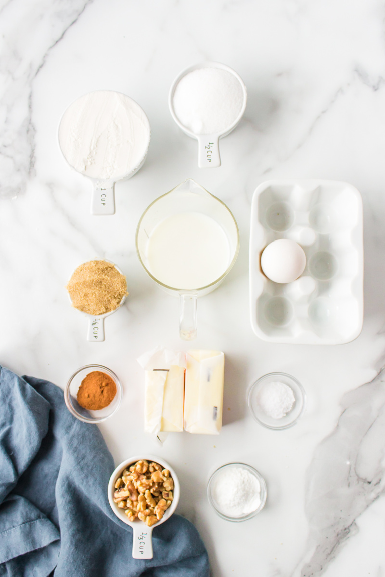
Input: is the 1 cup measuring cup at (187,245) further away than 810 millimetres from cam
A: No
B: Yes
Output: A
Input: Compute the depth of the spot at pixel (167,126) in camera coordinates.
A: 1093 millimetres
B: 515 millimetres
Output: B
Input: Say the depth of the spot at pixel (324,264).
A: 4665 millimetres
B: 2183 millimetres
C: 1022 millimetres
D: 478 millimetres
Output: D
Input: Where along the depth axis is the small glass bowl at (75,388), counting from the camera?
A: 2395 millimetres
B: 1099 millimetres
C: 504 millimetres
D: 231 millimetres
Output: C
